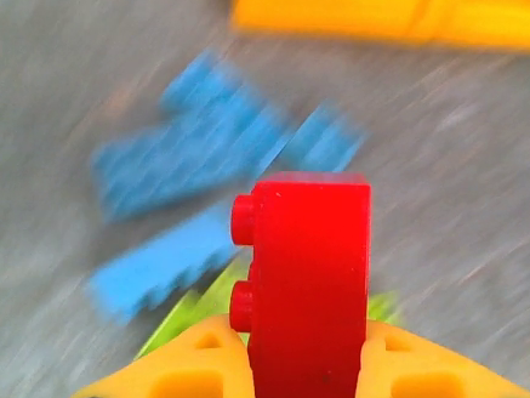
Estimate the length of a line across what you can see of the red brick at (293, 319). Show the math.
True span ≈ 2.3 cm
Edges: (229, 318), (366, 322)
Span in pixels = √((366 − 229)² + (322 − 318)²) = 137 px
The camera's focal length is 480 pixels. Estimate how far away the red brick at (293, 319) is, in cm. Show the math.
Depth = focal length × true span ÷ span in pixels = 480 × 2.3 ÷ 137 = 8.1 cm
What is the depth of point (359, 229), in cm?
7.7
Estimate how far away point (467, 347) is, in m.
0.277
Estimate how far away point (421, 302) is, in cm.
27.4
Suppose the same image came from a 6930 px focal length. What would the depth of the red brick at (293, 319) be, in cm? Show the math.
Depth = focal length × true span ÷ span in pixels = 6930 × 2.3 ÷ 137 = 116.3 cm
